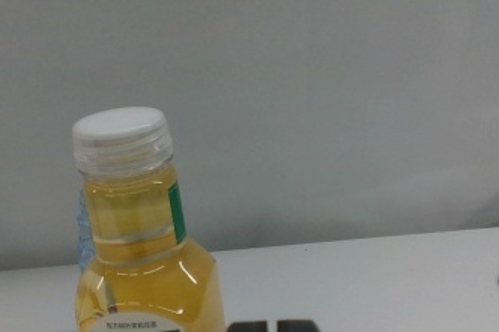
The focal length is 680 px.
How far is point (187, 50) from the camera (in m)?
0.564
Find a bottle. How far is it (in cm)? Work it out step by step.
Pixel: (149, 308)
Opposite edges: (76, 291), (215, 270)
Size in the image = √((215 − 76)² + (291 − 270)²) = 141 px
Real size ≈ 6.1 cm
Distance from the camera = focal length × real size ÷ size in the image = 680 × 6.1 ÷ 141 = 29.4 cm
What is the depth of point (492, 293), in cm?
50.8
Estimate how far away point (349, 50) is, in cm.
57.2
